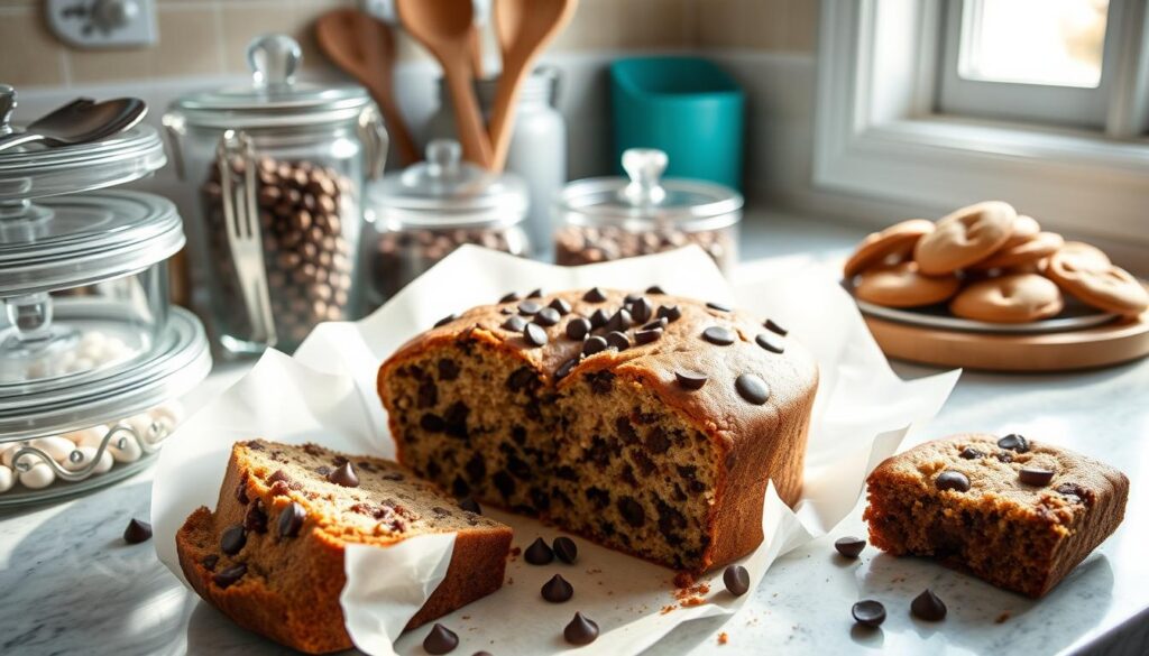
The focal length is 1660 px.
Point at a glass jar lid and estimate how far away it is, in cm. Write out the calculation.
Pixel: (273, 94)
Endpoints: (176, 101), (362, 88)
Apparent size = √((362 − 176)² + (101 − 88)²) = 186 px
True size ≈ 10.4 cm
Depth = focal length × true size ÷ apparent size = 1660 × 10.4 ÷ 186 = 92.8 cm
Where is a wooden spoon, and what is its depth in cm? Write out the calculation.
Pixel: (368, 65)
Endpoints: (337, 9), (419, 159)
Apparent size = √((419 − 337)² + (159 − 9)²) = 171 px
True size ≈ 11.2 cm
Depth = focal length × true size ÷ apparent size = 1660 × 11.2 ÷ 171 = 108.7 cm
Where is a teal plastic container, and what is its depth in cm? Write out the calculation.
Pixel: (680, 114)
Endpoints: (610, 65), (741, 158)
Apparent size = √((741 − 610)² + (158 − 65)²) = 161 px
True size ≈ 11.8 cm
Depth = focal length × true size ÷ apparent size = 1660 × 11.8 ÷ 161 = 121.7 cm
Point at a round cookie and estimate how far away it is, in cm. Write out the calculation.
Pixel: (1009, 299)
Endpoints: (949, 303), (1060, 295)
Apparent size = √((1060 − 949)² + (303 − 295)²) = 111 px
True size ≈ 6.2 cm
Depth = focal length × true size ÷ apparent size = 1660 × 6.2 ÷ 111 = 92.7 cm
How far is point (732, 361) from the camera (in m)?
0.76
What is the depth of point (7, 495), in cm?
78.5
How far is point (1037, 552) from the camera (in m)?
0.70
